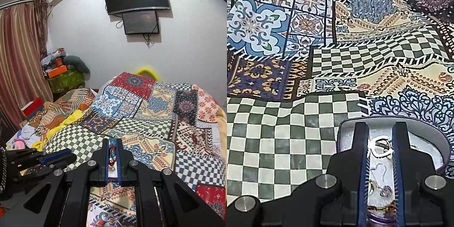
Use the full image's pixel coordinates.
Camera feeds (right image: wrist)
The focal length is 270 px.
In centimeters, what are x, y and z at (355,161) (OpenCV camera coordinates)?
(0.5, 1.8, 9.7)

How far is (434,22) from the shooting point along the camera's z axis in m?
0.425

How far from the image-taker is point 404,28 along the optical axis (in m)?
0.448

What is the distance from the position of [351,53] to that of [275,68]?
121mm

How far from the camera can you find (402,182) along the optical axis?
0.286 ft

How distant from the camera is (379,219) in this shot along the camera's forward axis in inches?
7.49

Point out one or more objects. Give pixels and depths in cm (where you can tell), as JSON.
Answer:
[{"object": "small silver ring", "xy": [381, 147]}, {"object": "purple heart-shaped jewelry box", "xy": [436, 146], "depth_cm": 22.7}, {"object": "patchwork quilt", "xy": [296, 45], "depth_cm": 42.5}]

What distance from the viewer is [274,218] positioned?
7.5 centimetres

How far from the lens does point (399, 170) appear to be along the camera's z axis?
0.095 m

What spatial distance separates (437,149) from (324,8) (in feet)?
1.252

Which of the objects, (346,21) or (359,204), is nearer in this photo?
(359,204)

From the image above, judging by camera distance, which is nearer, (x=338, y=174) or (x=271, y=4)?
(x=338, y=174)

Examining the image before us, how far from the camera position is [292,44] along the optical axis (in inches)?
16.74

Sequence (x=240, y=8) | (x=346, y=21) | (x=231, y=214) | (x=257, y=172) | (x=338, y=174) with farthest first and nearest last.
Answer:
(x=346, y=21) → (x=240, y=8) → (x=257, y=172) → (x=338, y=174) → (x=231, y=214)

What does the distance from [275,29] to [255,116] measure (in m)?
0.230

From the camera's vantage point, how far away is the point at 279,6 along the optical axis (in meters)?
0.463

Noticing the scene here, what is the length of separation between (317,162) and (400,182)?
163 millimetres

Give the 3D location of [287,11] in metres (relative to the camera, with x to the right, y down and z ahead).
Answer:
(-0.104, -0.185, 0.463)
